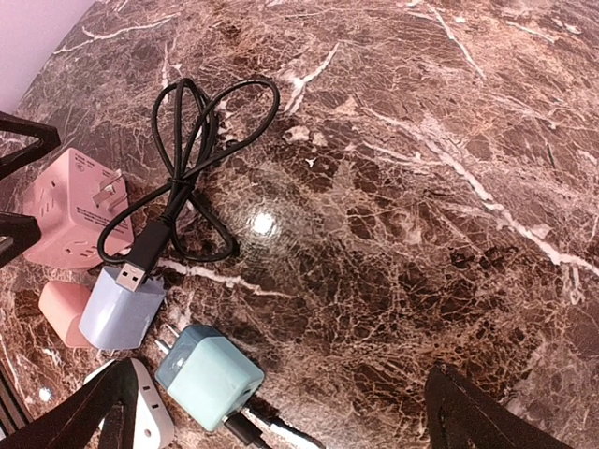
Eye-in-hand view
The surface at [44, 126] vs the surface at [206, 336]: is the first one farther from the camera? Yes.
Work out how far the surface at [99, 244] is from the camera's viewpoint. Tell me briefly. Somewhere near 15.3 cm.
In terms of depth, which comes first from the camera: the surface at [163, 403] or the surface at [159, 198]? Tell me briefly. the surface at [163, 403]
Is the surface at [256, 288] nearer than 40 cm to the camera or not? Yes.
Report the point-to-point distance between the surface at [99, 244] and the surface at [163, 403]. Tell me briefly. Roughly 10.5 cm.
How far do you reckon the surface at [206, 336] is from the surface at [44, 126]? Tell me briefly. ~18.3 cm
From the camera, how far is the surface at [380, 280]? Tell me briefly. Roughly 15.8 cm.
